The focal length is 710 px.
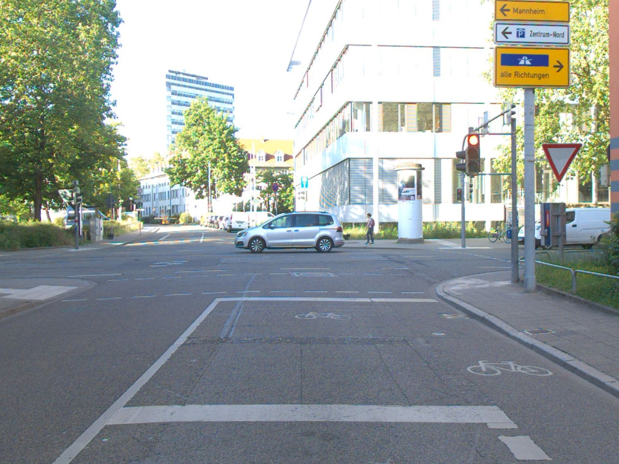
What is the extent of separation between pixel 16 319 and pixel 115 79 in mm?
28146

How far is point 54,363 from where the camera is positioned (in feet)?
27.2

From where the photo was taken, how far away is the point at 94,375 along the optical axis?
7.45 meters

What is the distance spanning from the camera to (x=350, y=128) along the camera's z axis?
49.5 meters

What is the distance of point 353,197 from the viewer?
162 feet

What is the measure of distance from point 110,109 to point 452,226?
20.9m

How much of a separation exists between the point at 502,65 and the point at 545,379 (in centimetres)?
782

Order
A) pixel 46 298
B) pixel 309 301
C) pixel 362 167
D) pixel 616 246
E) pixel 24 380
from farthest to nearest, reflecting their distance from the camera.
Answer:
pixel 362 167
pixel 46 298
pixel 309 301
pixel 616 246
pixel 24 380

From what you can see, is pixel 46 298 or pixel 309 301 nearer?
pixel 309 301

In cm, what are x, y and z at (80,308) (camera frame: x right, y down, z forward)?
(-430, 136, 1363)

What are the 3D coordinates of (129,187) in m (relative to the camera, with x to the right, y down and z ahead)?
(-14.71, -3.50, 59.24)

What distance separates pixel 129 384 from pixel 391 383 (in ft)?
8.18

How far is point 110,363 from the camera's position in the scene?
26.2ft

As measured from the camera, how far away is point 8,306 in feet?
43.5

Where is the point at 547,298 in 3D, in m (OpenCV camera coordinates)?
(4.27, 1.14, 12.61)

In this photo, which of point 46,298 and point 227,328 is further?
point 46,298

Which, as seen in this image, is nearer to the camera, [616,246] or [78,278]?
[616,246]

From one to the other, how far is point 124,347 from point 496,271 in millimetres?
12907

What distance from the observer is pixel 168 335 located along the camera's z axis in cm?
964

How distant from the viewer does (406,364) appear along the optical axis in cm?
775

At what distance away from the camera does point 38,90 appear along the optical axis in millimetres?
39630

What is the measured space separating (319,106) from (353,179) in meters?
19.0

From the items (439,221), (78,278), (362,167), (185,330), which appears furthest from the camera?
(362,167)
